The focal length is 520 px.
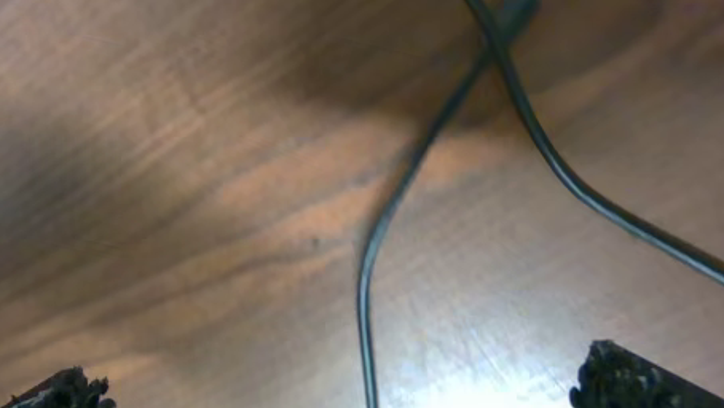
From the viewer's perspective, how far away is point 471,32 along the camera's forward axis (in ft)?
0.669

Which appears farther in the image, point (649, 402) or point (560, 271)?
point (560, 271)

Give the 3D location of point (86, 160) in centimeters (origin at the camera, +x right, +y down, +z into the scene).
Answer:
(-13.2, -2.1, 23.9)

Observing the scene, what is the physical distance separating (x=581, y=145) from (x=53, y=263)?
0.243 meters

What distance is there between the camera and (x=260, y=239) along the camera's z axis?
222 mm

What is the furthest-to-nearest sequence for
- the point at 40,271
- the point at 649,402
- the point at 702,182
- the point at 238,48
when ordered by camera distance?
the point at 40,271 → the point at 238,48 → the point at 702,182 → the point at 649,402

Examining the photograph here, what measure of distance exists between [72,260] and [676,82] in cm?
26.6

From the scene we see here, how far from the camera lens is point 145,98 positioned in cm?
23.2

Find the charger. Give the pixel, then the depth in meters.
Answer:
[364,278], 0.213 meters

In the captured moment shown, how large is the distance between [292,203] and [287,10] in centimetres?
8.1

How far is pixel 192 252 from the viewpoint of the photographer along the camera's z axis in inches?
9.02

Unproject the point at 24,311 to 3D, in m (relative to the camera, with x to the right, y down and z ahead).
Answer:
(-0.172, 0.055, 0.248)

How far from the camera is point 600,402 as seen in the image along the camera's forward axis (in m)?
0.094

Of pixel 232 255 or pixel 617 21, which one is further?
pixel 232 255

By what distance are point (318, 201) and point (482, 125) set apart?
72mm

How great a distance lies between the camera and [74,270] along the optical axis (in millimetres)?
242

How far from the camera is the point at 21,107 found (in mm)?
245

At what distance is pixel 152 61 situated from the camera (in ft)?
0.756
